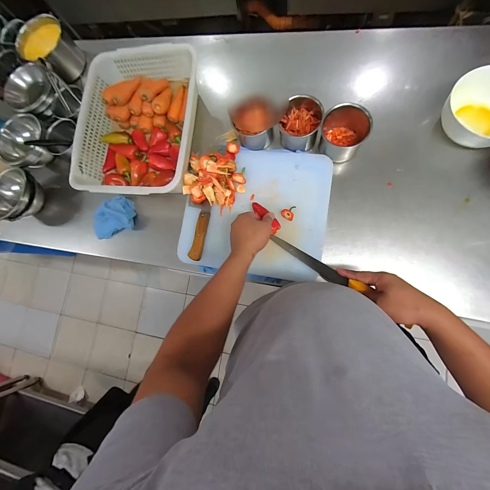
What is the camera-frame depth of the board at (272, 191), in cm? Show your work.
Opposite edges: (183, 214), (328, 214)
Physical size across the line of sight ≈ 39.4 cm
Apparent size = 328 - 183 = 145 px
Focal length ≈ 240 px
Distance from the camera = focal length * physical size / apparent size = 240 * 39.4 / 145 = 65.2 cm
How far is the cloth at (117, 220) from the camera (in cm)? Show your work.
Opposite edges: (93, 225), (135, 208)
Physical size across the line of sight ≈ 14.1 cm
Apparent size = sqrt((135 - 93)^2 + (225 - 208)^2) = 45 px
Distance from the camera = focal length * physical size / apparent size = 240 * 14.1 / 45 = 75.2 cm
